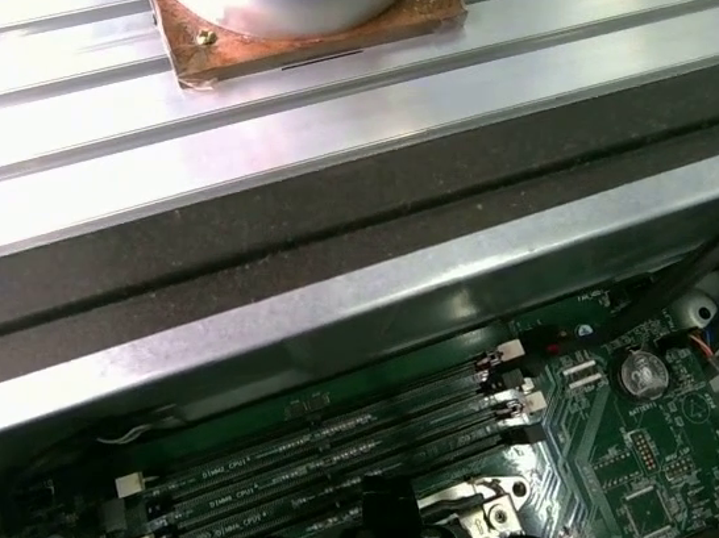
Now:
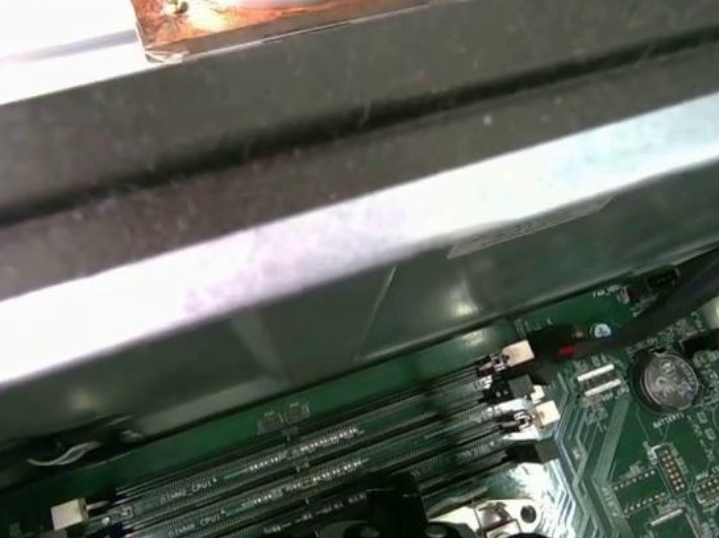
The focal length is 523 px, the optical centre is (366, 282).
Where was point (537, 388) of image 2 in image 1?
[527, 380]
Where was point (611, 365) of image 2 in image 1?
[593, 361]
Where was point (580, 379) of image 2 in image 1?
[565, 373]
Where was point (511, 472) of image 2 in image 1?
[504, 453]
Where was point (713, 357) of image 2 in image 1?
[683, 354]
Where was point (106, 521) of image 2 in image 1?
[156, 493]
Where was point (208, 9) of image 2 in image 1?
[235, 41]
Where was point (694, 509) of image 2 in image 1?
[664, 486]
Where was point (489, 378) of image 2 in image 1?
[485, 372]
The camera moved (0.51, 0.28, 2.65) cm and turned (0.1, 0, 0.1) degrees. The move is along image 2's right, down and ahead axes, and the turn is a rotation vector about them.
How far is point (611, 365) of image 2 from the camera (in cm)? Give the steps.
Same point in image 1: (593, 361)
Lens distortion: small
With the camera's turn undone = (593, 361) rotated by (-0.1, 0, -0.1) degrees = (593, 362)
Shift in x = 593 - 611 = -18 px
Pixels from centre = 593 - 366 = 227 px
Depth = (focal length × move right - pixels from centre × move ahead) / shift = (523 × 0.51 - 227 × 2.65) / (-18) = (266.73 - 601.55) / (-18) = -334.82 / (-18) = 18.6 cm
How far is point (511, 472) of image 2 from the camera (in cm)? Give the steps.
Same point in image 1: (504, 453)
Lens distortion: small
With the camera's turn undone = (504, 453) rotated by (-0.1, 0, -0.1) degrees = (504, 454)
Shift in y = 454 - 472 = -18 px
Pixels from centre = 454 - 282 = 172 px
Depth = (focal length × move down - pixels from centre × move ahead) / shift = (523 × 0.28 - 172 × 2.65) / (-18) = (146.44 - 455.8) / (-18) = -309.36 / (-18) = 17.2 cm
